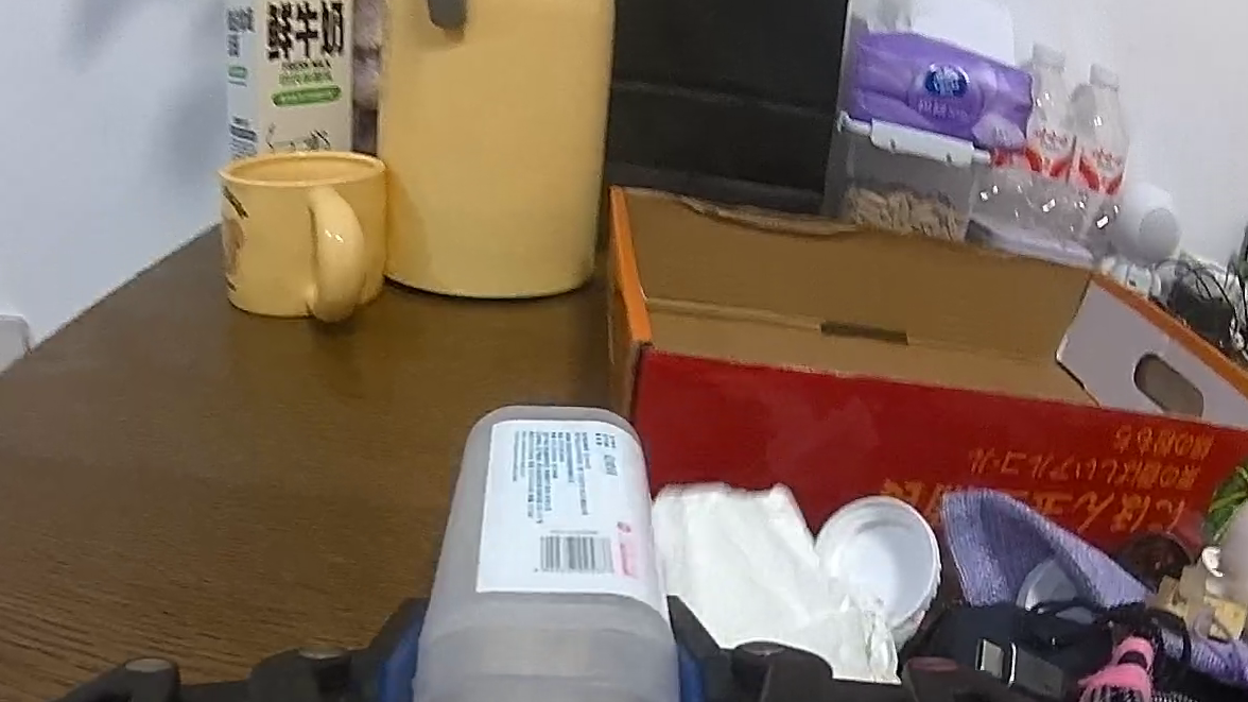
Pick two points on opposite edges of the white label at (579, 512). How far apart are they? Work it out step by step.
Real size ≈ 3.0 cm
Edges: (483, 502), (648, 520)
Size in the image = sqrt((648 - 483)^2 + (520 - 502)^2) = 166 px
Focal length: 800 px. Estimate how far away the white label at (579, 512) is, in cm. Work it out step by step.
Distance from the camera = focal length * real size / size in the image = 800 * 3.0 / 166 = 14.5 cm
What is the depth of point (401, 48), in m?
0.41
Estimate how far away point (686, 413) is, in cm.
24.2
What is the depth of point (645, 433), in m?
0.25
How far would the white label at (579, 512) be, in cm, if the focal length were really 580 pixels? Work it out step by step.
Distance from the camera = focal length * real size / size in the image = 580 * 3.0 / 166 = 10.5 cm
